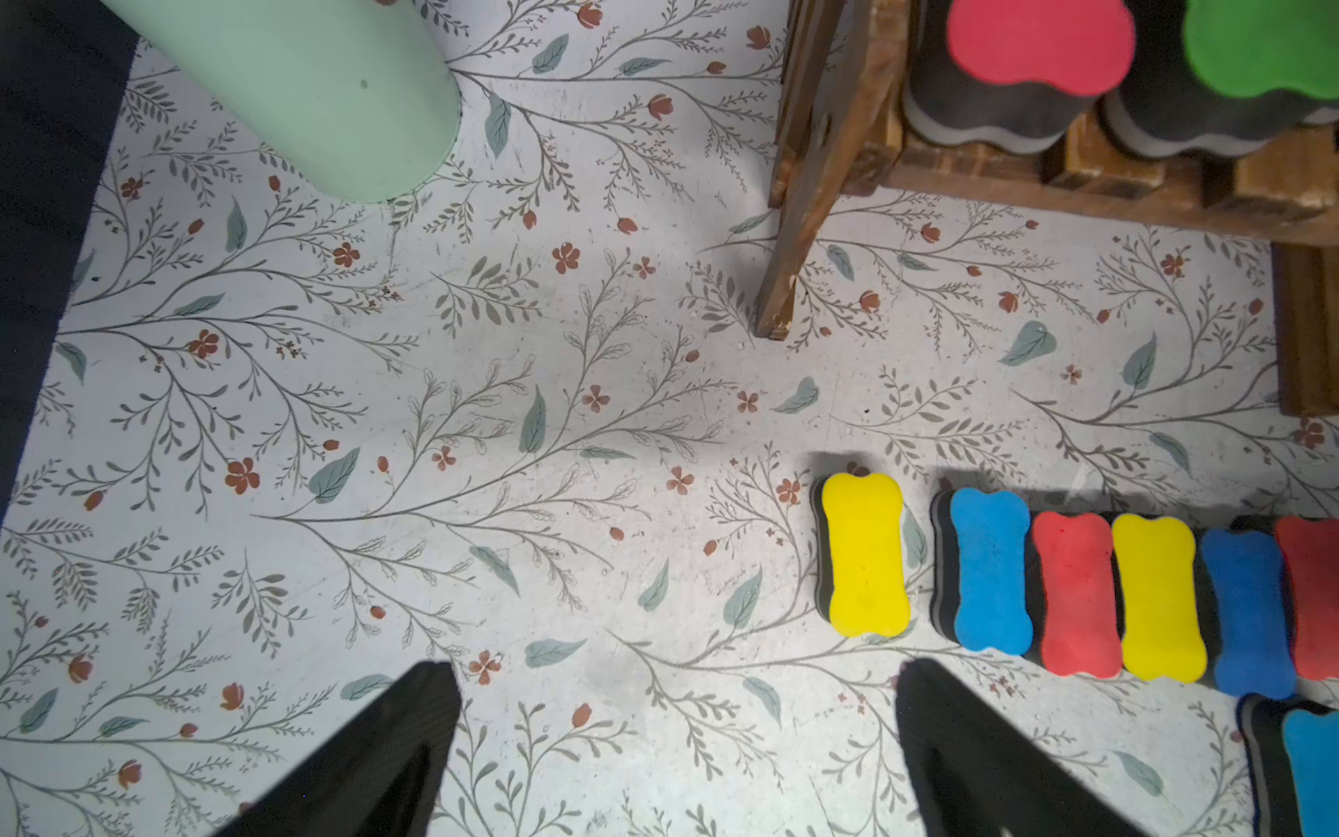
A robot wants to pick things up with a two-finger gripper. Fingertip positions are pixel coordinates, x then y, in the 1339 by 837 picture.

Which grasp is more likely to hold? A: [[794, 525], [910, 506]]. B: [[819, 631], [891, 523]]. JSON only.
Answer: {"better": "A", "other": "finger_hits_object"}

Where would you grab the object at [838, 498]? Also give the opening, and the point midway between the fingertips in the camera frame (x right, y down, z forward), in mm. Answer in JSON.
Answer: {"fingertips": [[796, 552], [908, 550]], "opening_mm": 57, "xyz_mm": [93, 64, 239]}

